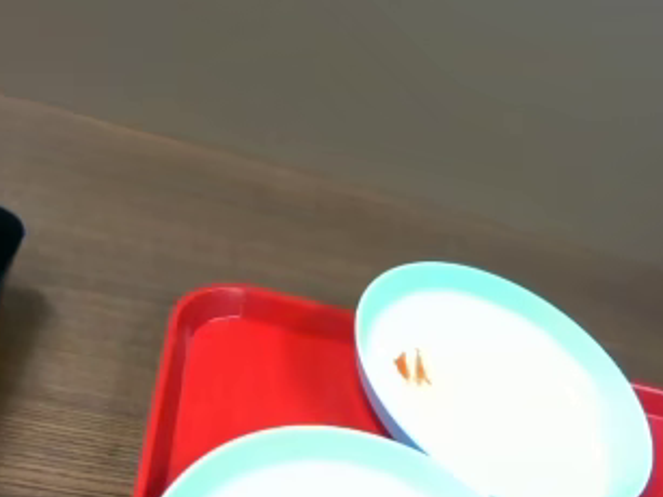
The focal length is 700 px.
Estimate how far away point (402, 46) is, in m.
0.579
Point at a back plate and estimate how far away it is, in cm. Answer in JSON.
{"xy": [499, 385], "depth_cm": 43.6}
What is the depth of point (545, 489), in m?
0.372
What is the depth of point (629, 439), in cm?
40.3
